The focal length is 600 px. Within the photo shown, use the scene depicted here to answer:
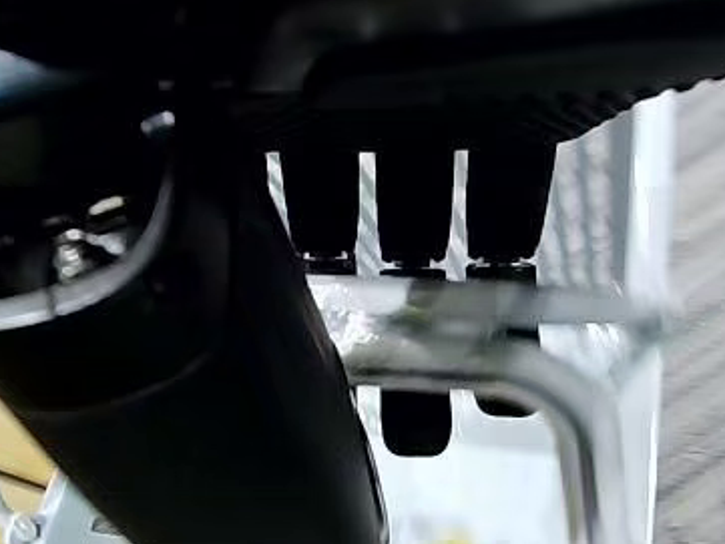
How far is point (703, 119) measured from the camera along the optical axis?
2.747 feet

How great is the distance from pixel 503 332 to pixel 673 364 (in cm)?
65.2

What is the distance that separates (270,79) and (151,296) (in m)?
0.02

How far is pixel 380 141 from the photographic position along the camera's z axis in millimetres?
86

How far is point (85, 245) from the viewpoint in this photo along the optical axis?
6.0 centimetres

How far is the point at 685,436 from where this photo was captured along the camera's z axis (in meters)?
0.61

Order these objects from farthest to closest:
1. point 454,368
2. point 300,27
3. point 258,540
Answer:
point 454,368 > point 258,540 > point 300,27

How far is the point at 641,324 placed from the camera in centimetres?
13.9

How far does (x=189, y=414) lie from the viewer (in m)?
0.06

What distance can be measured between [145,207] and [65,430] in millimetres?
26

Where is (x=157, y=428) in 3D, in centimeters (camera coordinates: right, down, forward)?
(-2.2, 1.7, 6.4)

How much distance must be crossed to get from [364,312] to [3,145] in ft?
0.18

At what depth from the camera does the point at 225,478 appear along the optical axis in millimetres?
70

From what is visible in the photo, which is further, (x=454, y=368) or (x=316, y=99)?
(x=454, y=368)

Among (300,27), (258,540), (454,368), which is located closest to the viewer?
(300,27)

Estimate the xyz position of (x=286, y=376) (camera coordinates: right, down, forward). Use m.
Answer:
(-0.009, 0.012, 0.069)

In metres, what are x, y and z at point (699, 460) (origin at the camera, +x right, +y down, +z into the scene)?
(0.341, 0.191, 0.596)

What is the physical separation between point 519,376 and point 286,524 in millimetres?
48

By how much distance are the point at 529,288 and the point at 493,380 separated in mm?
17

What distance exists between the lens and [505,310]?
4.06 inches

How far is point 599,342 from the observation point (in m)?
0.18

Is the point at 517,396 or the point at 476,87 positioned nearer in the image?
the point at 476,87

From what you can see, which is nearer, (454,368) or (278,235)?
(278,235)
